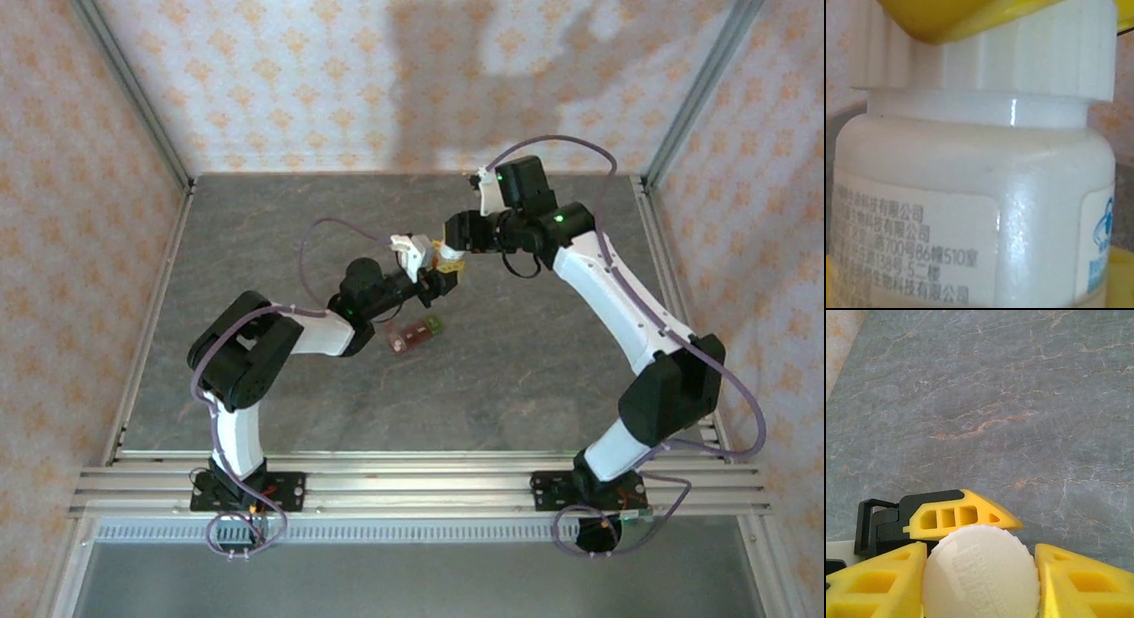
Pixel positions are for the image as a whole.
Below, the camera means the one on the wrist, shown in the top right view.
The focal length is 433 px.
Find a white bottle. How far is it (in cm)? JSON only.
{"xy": [963, 204], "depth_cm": 5.3}
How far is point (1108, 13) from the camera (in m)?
0.063
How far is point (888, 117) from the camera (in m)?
0.061
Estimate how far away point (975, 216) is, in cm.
5.2
